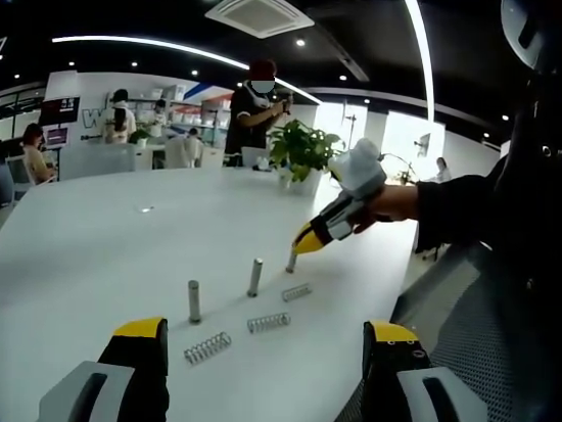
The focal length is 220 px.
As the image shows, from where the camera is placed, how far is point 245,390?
0.482 ft

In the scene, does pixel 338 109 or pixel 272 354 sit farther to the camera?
pixel 338 109

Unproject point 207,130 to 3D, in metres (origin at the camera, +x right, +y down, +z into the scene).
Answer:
(-1.561, -1.768, 4.278)

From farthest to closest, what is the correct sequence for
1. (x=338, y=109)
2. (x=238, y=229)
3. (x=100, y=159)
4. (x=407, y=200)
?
(x=338, y=109)
(x=100, y=159)
(x=238, y=229)
(x=407, y=200)

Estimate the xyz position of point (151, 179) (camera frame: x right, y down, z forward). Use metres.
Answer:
(-0.572, -0.149, 0.835)

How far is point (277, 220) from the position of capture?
1.975 ft

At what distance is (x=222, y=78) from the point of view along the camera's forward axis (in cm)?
454.9

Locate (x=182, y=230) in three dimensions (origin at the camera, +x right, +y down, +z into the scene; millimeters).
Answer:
(-215, 41, 436)

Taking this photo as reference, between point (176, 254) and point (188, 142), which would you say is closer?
point (176, 254)

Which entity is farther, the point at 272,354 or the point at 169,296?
the point at 169,296

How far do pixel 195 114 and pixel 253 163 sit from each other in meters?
4.093

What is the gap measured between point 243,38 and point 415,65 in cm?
326.3

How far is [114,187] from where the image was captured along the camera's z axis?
644 millimetres

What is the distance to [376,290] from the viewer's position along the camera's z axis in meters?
0.344

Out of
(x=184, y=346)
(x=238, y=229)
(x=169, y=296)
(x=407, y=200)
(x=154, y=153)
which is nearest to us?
(x=184, y=346)

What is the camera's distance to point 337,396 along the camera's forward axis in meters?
0.149

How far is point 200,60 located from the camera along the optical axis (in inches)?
156.99

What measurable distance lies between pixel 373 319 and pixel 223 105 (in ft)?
16.217

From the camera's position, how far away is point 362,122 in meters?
5.222

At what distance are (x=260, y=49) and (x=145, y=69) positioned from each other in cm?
264.1

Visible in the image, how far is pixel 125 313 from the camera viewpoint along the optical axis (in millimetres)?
191

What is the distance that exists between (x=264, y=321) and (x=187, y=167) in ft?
9.826

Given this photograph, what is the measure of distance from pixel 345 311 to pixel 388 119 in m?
5.832
